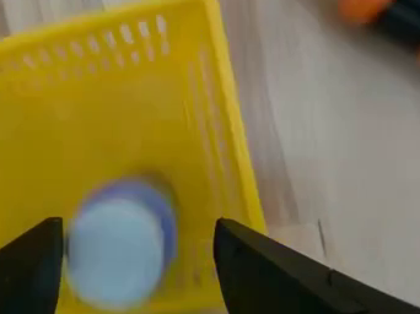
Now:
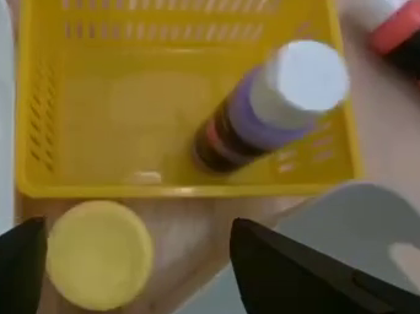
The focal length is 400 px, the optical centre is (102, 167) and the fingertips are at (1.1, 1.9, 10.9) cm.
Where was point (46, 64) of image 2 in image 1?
out of view
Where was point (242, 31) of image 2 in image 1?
[154, 51]
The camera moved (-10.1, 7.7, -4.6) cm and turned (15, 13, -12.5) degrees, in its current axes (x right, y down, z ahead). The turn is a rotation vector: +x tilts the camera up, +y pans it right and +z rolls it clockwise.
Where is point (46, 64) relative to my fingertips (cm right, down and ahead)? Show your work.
Match in image 1: out of view, so can't triangulate
Depth by eye ≈ 21.4 cm
Right of the camera = (x − centre x) × depth / focal length = (46 − 102) × 21.4 / 400 = -3.0 cm
Down from the camera = (y − centre y) × depth / focal length = (64 − 167) × 21.4 / 400 = -5.5 cm
Offset = (right, down, depth) − fingertips = (-3.0, -5.5, 21.4) − (1.1, 1.9, 10.9) = (-4.1, -7.4, 10.5) cm
Between the fingers? no
